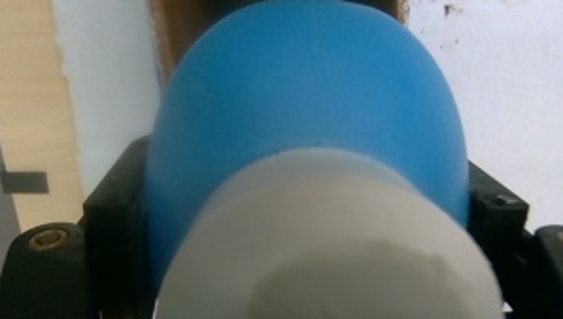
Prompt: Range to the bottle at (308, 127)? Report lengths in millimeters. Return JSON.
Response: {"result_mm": 72}

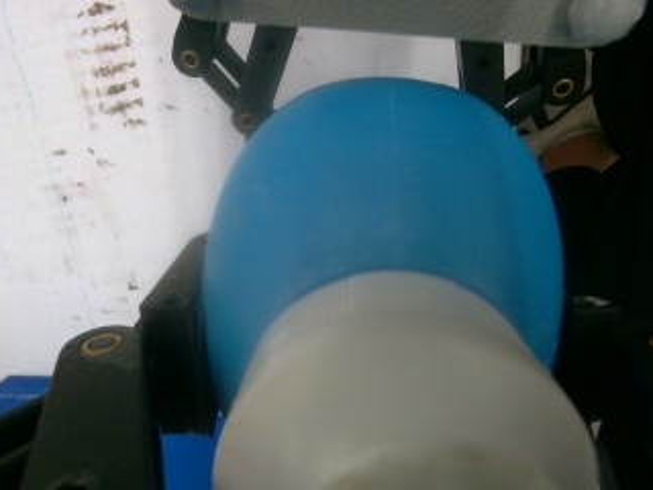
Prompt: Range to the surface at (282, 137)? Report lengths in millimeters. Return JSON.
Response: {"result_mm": 79}

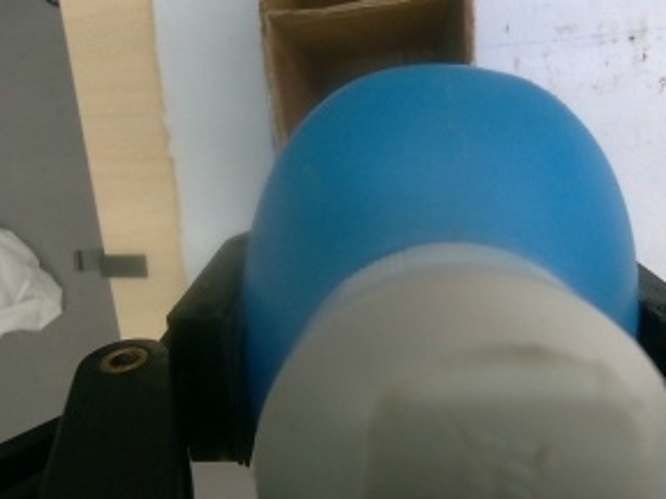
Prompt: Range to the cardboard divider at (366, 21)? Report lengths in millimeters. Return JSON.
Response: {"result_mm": 270}

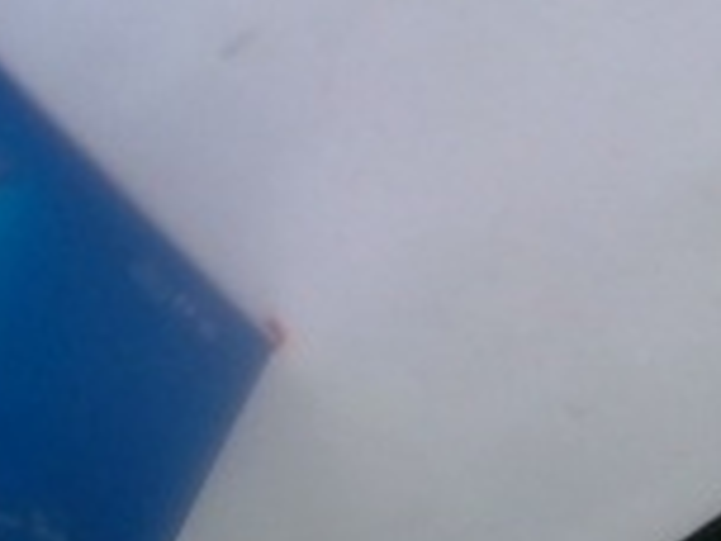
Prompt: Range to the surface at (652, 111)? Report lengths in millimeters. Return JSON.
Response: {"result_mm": 308}

